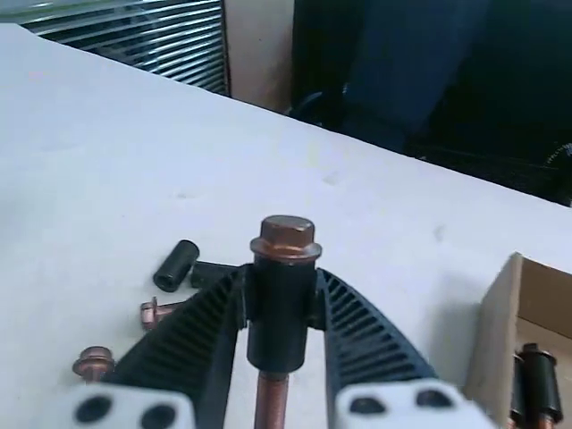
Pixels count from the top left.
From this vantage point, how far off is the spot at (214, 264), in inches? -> 11.1 in
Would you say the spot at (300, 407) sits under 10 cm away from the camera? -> no
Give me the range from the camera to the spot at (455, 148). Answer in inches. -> 25.5 in
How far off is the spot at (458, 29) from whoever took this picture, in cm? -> 45.2 cm
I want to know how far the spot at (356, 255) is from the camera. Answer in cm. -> 32.9 cm
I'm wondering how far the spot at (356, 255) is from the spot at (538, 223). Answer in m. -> 0.208 m
